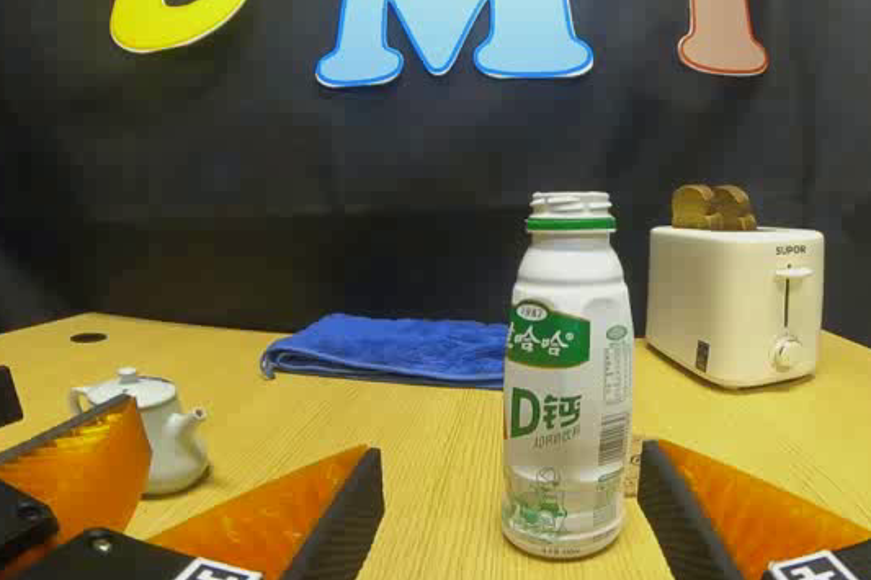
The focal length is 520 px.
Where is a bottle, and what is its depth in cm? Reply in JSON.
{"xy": [571, 304], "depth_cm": 20.3}
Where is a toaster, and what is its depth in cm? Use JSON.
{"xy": [731, 276], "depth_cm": 43.6}
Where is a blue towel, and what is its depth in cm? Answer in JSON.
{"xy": [366, 350], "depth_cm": 51.5}
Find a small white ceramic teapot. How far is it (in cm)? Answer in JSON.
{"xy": [178, 468], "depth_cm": 23.8}
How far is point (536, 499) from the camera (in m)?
0.213
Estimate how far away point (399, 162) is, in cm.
63.2
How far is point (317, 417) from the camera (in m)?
0.390
